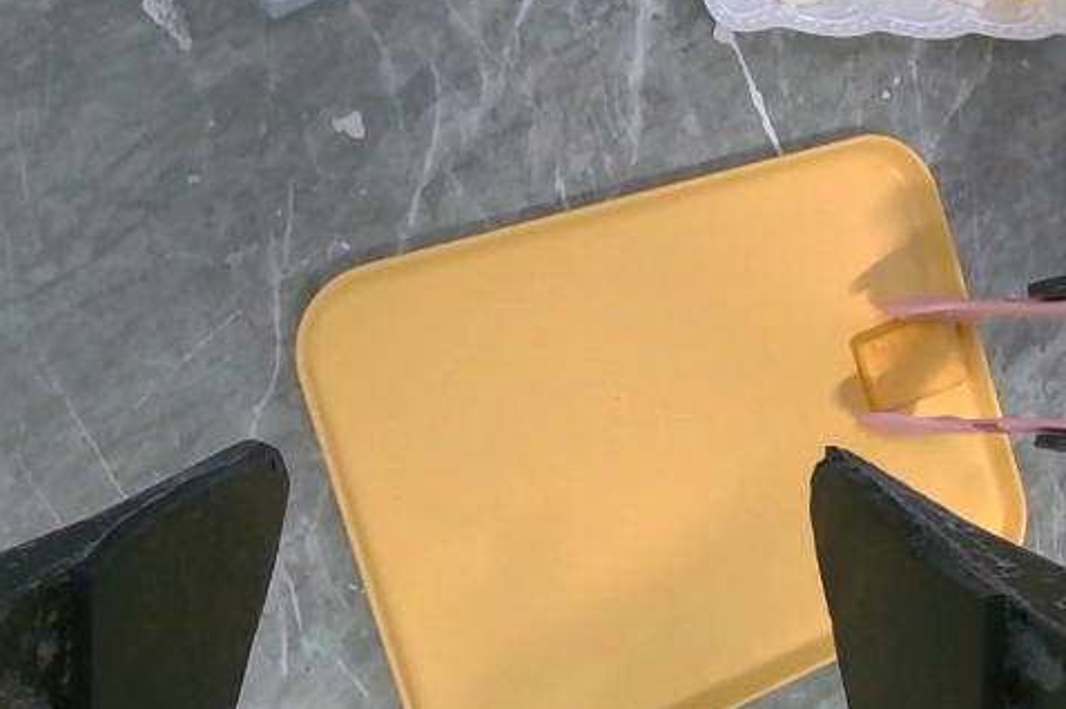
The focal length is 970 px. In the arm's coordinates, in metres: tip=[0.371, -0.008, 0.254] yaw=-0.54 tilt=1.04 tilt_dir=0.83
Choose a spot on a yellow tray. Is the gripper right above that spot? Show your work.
Yellow tray: at (580, 386)
Spot straight below the gripper: (368, 460)
Gap right in the image: about 0.087 m
Gap up in the image: about 0.032 m
Image right, in the arm's axes = (cos(yaw), sin(yaw)) = (cos(-0.54), sin(-0.54)) = (0.858, -0.514)
Image up, in the arm's axes = (-sin(yaw), cos(yaw)) = (0.514, 0.858)
Move = gap right * image right + gap up * image up = 0.087 * (0.858, -0.514) + 0.032 * (0.514, 0.858) = (0.091, -0.017) m
Target = tip + move = (0.371, -0.008) + (0.091, -0.017) = (0.462, -0.025) m
Length of the move = sqrt(0.091^2 + (-0.017)^2) = 0.093 m
Lined up (within 0.02 m)? 0.093 >= 0.02, so no
